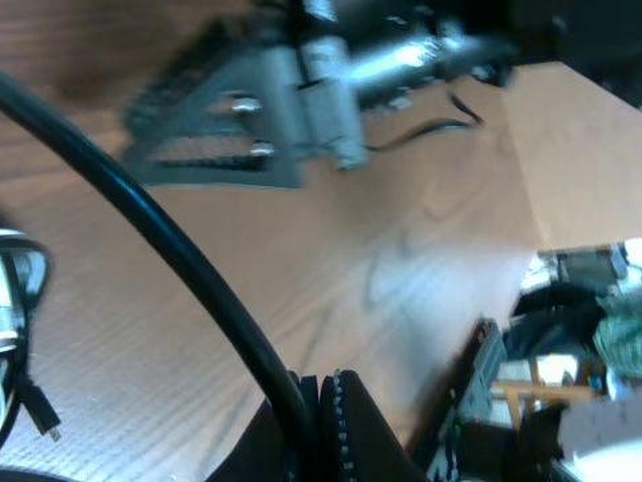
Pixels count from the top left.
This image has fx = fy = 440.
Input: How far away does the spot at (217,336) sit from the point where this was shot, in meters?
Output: It's 0.308 meters away.
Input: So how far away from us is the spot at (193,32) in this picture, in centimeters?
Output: About 32.0 centimeters.
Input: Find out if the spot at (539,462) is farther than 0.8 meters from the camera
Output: nope
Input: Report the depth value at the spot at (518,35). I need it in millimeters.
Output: 177 millimeters, roughly.
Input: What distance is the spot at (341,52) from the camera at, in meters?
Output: 0.181 meters from the camera.
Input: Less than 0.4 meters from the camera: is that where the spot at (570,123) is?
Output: nope
